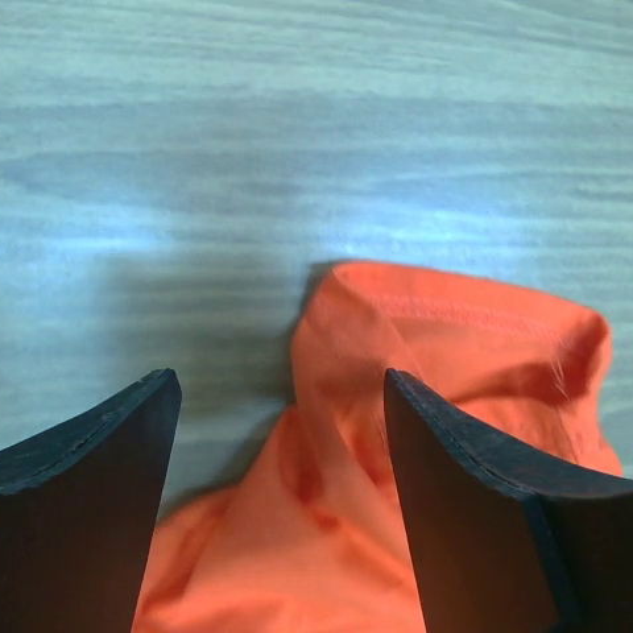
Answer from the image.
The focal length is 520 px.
[request] Hey, is the cloth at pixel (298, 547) within 9 centimeters of your fingertips right now? Reply YES or NO.
[reply] YES.
